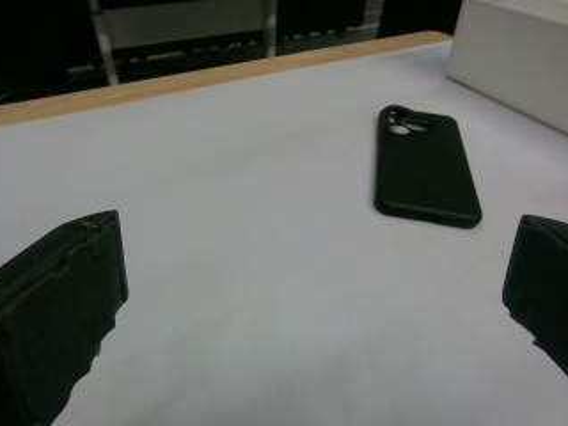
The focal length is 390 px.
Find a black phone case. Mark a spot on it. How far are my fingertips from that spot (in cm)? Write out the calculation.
Where the fingertips would meet: pixel (311, 239), depth ≈ 11.4 cm
Black phone case: pixel (426, 190), depth ≈ 29.6 cm
Ahead = object depth - fingertip depth = 29.6 - 11.4 = 18.2 cm
Right of the fingertips ≈ 10.4 cm
Down from the fingertips ≈ -2.5 cm
Straight-line distance = √(ahead² + right² + down²) = √(18.2² + 10.4² + (-2.5)²) = 21.1 cm
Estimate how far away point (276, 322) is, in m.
0.214
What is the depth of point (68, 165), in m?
0.317
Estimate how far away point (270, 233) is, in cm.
26.7
